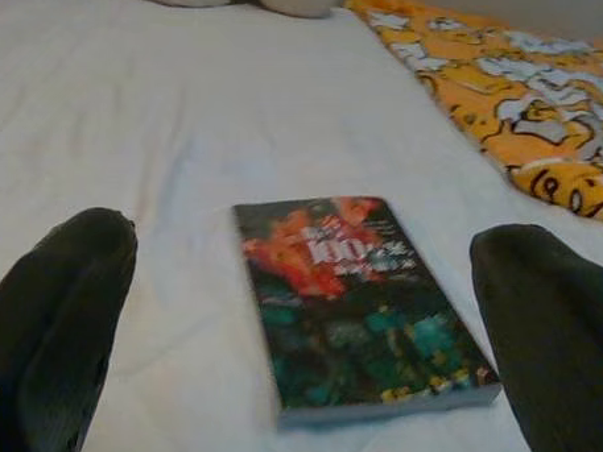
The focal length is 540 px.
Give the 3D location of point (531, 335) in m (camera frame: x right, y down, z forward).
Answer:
(0.034, 0.016, 0.085)

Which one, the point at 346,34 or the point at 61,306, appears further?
the point at 346,34

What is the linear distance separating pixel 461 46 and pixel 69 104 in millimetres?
774

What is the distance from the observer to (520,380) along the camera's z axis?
0.294ft

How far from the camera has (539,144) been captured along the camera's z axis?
66.8 cm

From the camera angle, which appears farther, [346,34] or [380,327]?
[346,34]

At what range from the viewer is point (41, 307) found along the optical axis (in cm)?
6.5

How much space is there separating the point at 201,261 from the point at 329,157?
23.9 centimetres

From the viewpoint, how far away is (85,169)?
0.49 metres

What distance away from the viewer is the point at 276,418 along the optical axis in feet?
1.03

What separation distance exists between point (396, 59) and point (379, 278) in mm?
661

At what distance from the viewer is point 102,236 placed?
89 mm

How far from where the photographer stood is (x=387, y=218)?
1.514ft

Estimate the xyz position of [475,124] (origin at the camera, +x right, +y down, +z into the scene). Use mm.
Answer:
(227, -133, 717)

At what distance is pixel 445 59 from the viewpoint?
0.96 metres

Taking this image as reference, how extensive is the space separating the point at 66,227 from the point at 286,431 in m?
0.25

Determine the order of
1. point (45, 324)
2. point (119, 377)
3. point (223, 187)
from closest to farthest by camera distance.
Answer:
point (45, 324), point (119, 377), point (223, 187)

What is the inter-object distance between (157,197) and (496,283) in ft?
1.35

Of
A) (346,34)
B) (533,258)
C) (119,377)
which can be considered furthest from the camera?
(346,34)

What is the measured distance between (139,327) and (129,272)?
0.26 metres

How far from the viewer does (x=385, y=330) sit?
36.1cm

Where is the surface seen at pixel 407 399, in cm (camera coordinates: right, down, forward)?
(6.1, 10.1, 32.4)

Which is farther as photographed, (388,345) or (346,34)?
(346,34)
